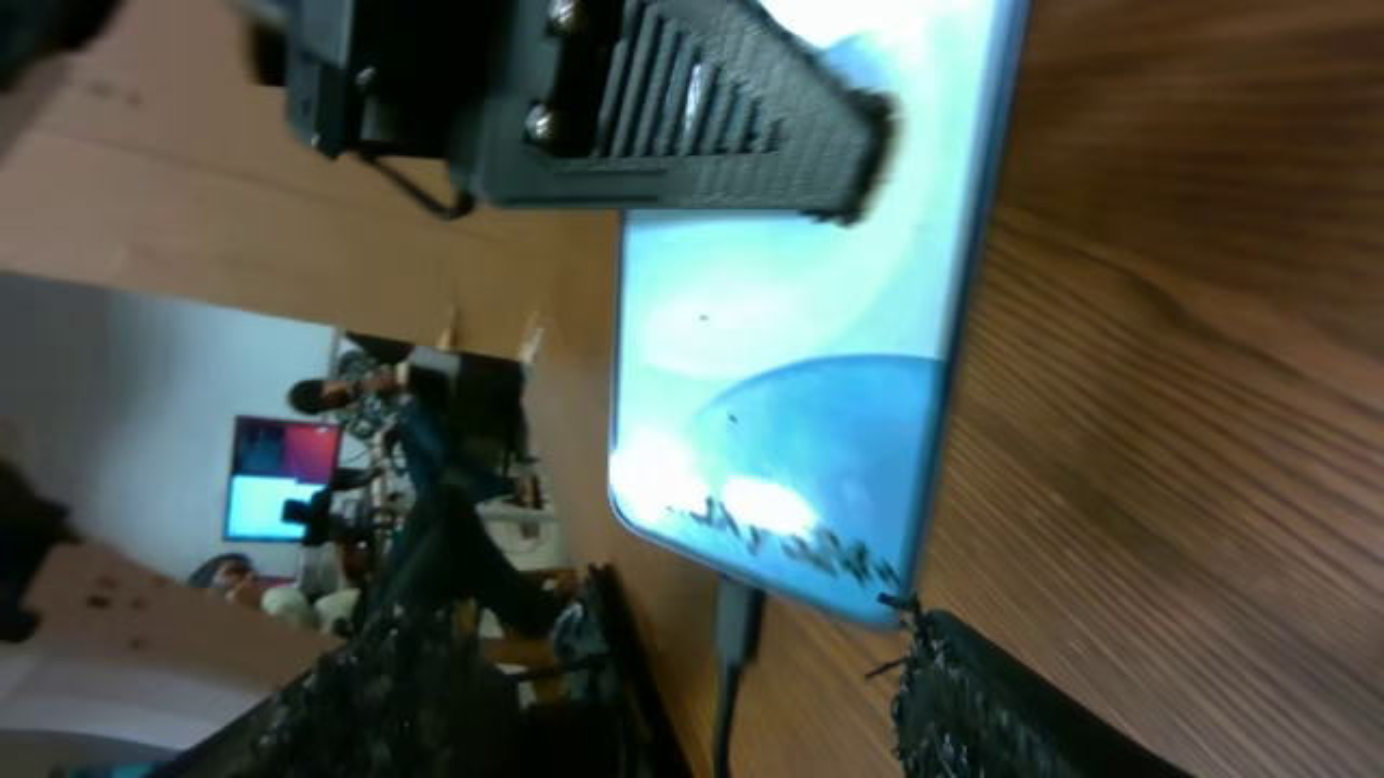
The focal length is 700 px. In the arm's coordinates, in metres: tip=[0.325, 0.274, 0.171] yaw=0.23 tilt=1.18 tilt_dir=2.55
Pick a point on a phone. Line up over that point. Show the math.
Phone: pixel (790, 333)
Where the gripper would land: (1284, 632)
Offset right in the image ≈ -0.012 m
Offset up in the image ≈ 0.056 m
Image right, in the arm's axes = (cos(yaw), sin(yaw)) = (cos(0.23), sin(0.23)) = (0.974, 0.228)
Image up, in the arm's axes = (-sin(yaw), cos(yaw)) = (-0.228, 0.974)
Move = offset right · image right + offset up · image up = -0.012 · (0.974, 0.228) + 0.056 · (-0.228, 0.974) = (-0.024, 0.052) m
Target = tip + move = (0.325, 0.274) + (-0.024, 0.052) = (0.301, 0.326) m
Distance to move = √((-0.024)² + 0.052²) = 0.057 m
Already lined up (within 0.02 m)? 0.057 ≥ 0.02, so no
